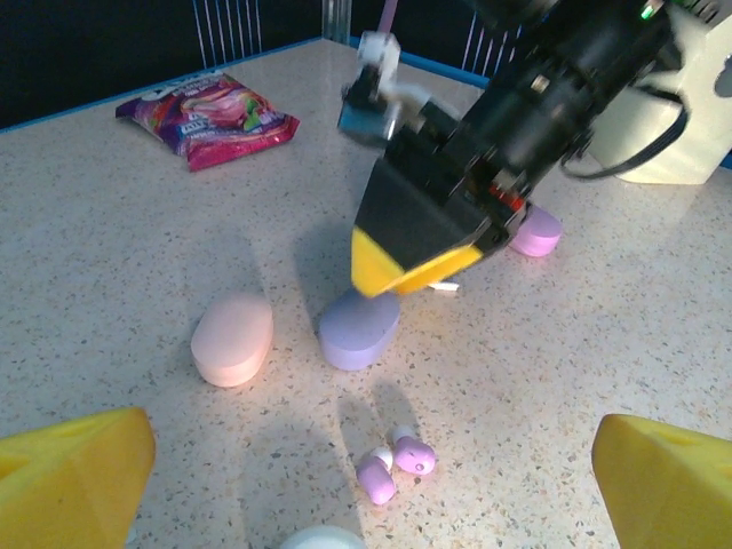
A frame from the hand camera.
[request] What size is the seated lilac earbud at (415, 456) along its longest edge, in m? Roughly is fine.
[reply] 0.03
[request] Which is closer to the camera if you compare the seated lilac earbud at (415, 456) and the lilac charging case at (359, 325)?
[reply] seated lilac earbud
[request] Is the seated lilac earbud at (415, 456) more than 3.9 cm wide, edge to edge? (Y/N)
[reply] N
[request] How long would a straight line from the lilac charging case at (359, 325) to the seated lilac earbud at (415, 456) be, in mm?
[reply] 81
